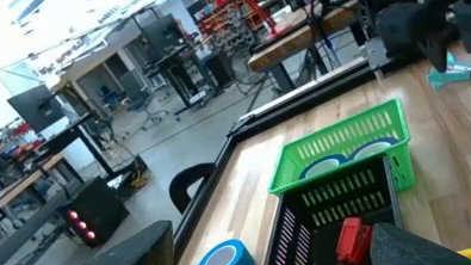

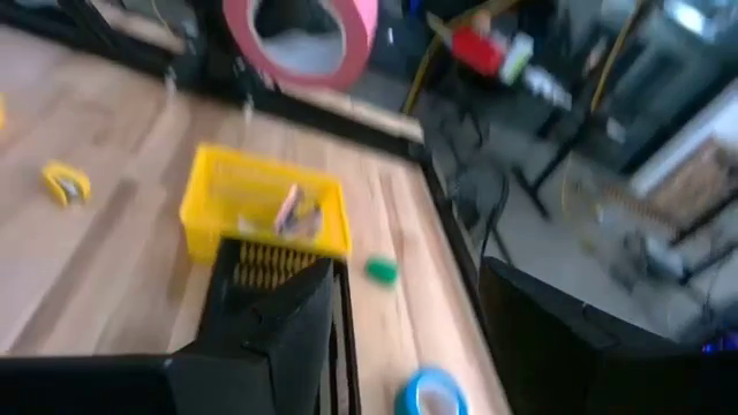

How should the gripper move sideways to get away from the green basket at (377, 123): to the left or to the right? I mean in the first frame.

Left

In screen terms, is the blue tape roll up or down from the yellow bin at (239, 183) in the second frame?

Down

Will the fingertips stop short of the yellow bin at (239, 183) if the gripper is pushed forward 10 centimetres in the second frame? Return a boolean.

True

